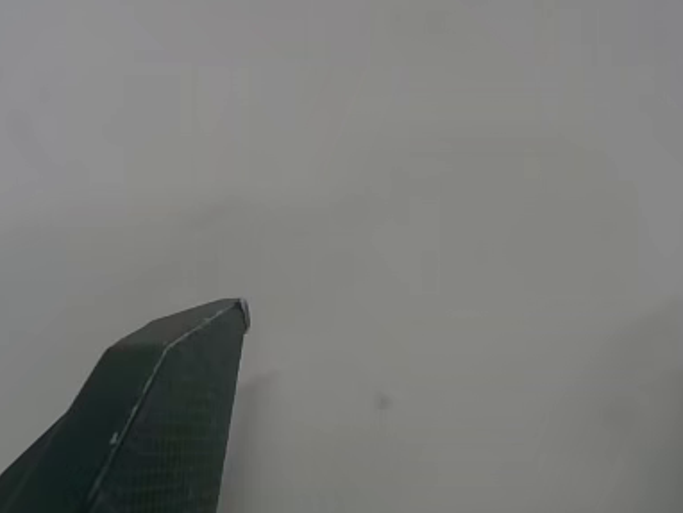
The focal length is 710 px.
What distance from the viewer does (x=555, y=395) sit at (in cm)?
10.6

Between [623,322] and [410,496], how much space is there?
4.3 centimetres

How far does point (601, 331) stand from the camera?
0.11 meters

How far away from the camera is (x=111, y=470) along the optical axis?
0.206ft

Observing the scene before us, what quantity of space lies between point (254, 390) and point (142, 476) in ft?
0.15

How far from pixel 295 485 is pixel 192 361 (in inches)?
1.33

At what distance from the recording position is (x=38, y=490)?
0.06m

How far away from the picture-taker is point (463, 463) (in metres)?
0.10

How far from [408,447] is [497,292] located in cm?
3.0

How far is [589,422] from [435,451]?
0.02 m

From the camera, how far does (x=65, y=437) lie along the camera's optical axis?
0.214ft

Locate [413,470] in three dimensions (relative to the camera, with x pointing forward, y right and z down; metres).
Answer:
(0.104, 0.011, 0.032)

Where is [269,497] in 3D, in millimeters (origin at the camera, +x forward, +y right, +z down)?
(104, -11, 36)

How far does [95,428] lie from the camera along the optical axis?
0.216ft

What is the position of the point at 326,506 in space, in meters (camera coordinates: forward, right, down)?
(0.103, -0.002, 0.037)

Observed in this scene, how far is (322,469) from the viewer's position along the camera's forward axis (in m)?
0.11

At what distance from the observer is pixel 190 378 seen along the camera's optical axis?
3.17 inches
